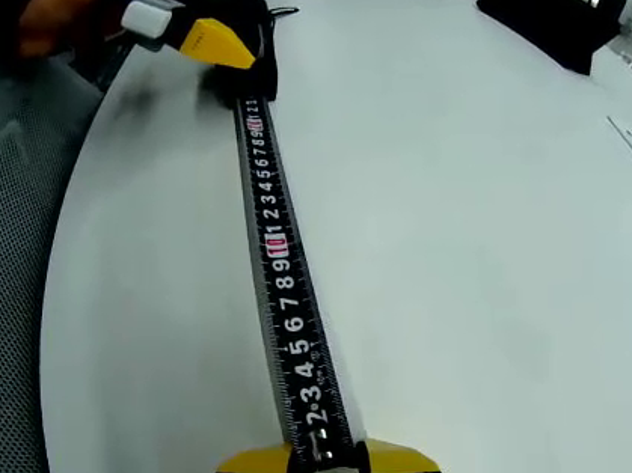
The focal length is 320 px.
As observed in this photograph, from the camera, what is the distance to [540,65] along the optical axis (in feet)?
1.02

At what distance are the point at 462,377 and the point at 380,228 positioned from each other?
0.09 meters

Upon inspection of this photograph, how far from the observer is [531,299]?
0.14 meters

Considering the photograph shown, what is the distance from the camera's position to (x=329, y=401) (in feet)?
0.37

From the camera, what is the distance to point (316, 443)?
9.9 centimetres

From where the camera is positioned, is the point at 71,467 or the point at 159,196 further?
the point at 159,196

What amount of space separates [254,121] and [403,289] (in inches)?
5.73

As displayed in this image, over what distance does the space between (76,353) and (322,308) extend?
14.3 centimetres

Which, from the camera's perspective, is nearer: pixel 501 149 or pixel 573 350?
pixel 573 350

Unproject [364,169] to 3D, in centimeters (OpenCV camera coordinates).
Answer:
(2.9, -4.1, 19.1)

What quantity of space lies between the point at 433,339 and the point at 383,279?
38 mm

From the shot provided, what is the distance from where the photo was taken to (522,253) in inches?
6.26

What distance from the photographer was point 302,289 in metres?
0.14

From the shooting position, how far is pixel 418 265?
0.511 ft

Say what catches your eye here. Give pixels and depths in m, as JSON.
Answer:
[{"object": "blade", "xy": [278, 246], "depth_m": 0.148}]

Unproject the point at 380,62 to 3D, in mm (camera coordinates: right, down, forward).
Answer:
(59, -168, 269)

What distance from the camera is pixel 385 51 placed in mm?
282
